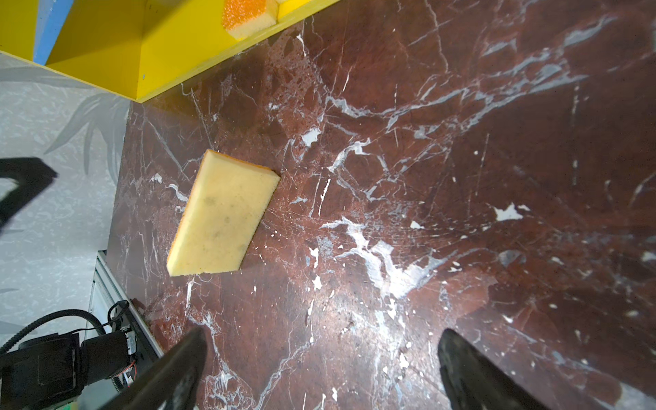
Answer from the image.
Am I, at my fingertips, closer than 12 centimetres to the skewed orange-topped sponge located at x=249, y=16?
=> no
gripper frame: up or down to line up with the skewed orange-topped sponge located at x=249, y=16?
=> up
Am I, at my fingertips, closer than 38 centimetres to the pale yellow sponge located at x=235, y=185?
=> yes
